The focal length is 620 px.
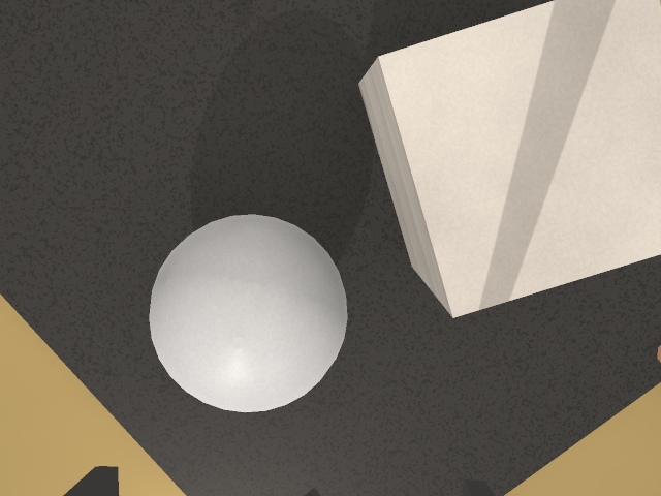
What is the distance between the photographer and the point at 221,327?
0.497ft

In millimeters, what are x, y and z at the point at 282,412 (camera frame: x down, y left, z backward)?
(58, 17, -215)

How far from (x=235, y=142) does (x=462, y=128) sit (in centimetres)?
8.6

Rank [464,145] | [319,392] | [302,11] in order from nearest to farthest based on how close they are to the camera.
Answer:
1. [464,145]
2. [302,11]
3. [319,392]

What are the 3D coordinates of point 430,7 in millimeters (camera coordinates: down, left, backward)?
(-76, -31, -194)

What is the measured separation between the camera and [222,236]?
0.16 meters

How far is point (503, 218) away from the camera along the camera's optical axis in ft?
0.47

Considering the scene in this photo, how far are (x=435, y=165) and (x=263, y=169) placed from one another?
0.08m

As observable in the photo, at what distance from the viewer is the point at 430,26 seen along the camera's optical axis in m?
0.20

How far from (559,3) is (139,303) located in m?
0.15

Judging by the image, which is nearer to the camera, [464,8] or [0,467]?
[464,8]

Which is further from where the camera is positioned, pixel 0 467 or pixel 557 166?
pixel 0 467

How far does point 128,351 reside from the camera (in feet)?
0.69

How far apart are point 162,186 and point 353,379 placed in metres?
0.09

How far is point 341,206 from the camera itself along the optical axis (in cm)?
20.4

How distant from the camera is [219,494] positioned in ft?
0.72

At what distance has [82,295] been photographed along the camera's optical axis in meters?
0.21
